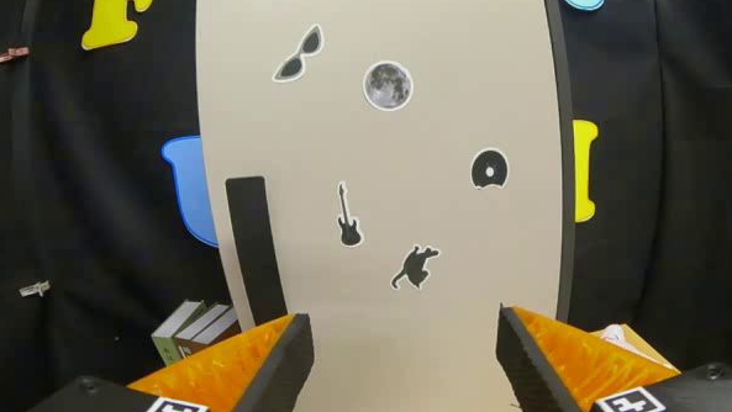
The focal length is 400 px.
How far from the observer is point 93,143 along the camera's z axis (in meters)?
0.76

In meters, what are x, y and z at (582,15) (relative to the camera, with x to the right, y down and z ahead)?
(0.580, -0.572, 0.858)

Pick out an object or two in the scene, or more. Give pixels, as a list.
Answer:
- black vertical handle [257, 248]
- tall cabinet [391, 181]

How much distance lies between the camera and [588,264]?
1091 mm

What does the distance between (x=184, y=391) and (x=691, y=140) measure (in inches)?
49.91

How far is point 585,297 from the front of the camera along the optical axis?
1.13 metres

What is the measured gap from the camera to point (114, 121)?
0.76m

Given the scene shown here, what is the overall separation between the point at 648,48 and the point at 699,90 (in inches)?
8.60

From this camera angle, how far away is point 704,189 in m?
0.85

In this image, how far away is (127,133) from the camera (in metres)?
0.76

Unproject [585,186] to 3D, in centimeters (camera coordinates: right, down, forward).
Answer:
(60.5, -4.3, 100.5)

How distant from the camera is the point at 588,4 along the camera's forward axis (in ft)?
2.74

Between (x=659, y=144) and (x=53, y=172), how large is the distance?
5.368 feet

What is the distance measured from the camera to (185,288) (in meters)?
0.84

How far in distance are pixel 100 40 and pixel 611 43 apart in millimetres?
1319

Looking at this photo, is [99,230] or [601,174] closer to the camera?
[99,230]

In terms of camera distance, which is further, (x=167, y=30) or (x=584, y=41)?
(x=584, y=41)

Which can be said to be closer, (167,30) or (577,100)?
(167,30)
